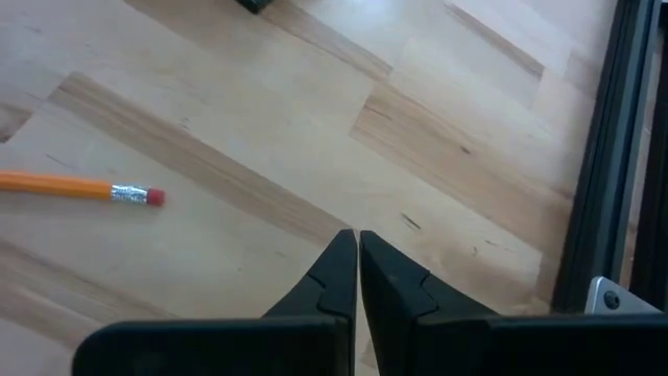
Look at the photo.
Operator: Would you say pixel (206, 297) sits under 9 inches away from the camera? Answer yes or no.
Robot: Yes.
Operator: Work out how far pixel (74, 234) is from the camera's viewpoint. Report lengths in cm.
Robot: Approximately 13.9 centimeters.
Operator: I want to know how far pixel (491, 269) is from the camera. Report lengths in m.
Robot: Approximately 0.191 meters.
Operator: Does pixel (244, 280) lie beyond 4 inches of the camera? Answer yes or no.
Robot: Yes.
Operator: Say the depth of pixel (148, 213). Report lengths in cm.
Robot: Approximately 15.0 centimeters.
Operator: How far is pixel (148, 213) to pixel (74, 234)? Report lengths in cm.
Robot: Approximately 2.8 centimeters.
